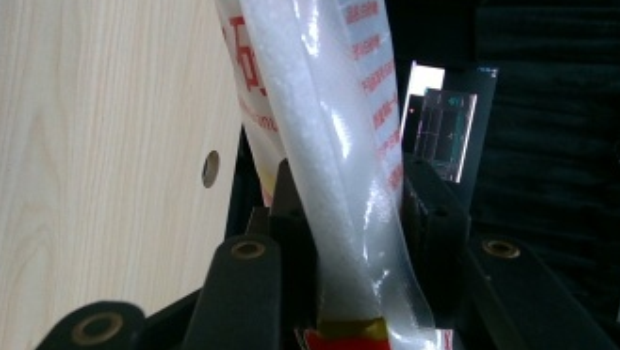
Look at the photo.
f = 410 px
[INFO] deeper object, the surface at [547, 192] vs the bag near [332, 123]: the surface at [547, 192]
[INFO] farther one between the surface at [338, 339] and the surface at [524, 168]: the surface at [524, 168]
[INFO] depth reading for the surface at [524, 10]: 1.68 meters
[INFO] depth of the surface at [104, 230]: 0.34 meters
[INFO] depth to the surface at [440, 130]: 1.57 meters
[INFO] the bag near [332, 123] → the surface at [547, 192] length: 1.98 meters
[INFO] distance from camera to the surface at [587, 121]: 1.69 meters
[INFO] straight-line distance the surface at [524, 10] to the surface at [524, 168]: 0.67 meters
